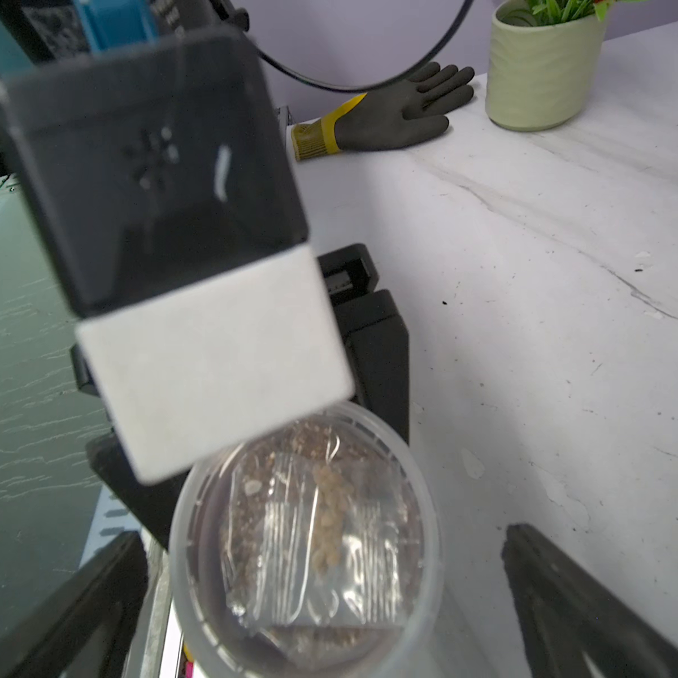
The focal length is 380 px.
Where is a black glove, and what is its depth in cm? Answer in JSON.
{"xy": [394, 116], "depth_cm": 44.8}
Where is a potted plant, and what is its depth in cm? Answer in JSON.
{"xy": [544, 34], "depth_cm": 33.7}
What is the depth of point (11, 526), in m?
0.275
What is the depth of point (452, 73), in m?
0.482
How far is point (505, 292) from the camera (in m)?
0.297
